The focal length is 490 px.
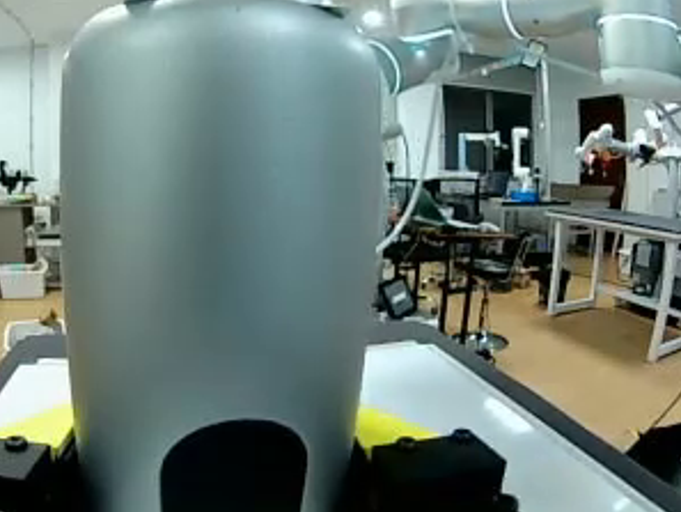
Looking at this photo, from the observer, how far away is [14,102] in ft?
14.008

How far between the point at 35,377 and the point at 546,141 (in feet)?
15.929

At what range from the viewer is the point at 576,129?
5.387 m

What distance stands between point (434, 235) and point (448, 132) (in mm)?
2941

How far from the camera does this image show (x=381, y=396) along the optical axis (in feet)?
1.805

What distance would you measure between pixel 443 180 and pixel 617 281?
1.983 m

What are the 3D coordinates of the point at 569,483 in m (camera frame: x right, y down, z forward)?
(0.220, 0.202, 0.371)

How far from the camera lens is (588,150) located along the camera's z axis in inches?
125.87

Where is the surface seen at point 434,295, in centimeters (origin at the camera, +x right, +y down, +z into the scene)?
(69.1, 28.2, 348.5)

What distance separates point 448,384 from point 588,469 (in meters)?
0.229

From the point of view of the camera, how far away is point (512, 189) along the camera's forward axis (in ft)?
14.774

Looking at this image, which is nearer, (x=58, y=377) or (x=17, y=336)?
(x=58, y=377)

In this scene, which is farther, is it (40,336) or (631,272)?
(631,272)

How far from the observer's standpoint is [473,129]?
5340mm

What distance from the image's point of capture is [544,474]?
0.389m

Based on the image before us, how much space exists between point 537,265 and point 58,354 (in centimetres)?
416.3

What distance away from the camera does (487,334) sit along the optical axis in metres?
2.931

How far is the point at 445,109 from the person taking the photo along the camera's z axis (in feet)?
17.073

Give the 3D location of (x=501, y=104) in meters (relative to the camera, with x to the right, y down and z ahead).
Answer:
(1.954, -1.697, 5.297)

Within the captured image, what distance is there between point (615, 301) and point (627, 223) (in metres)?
1.321

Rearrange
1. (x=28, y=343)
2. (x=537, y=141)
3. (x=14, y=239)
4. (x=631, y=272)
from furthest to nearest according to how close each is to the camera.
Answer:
(x=537, y=141) → (x=631, y=272) → (x=14, y=239) → (x=28, y=343)

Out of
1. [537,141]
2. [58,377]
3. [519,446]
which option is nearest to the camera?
[519,446]

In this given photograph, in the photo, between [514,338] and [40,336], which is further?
[514,338]
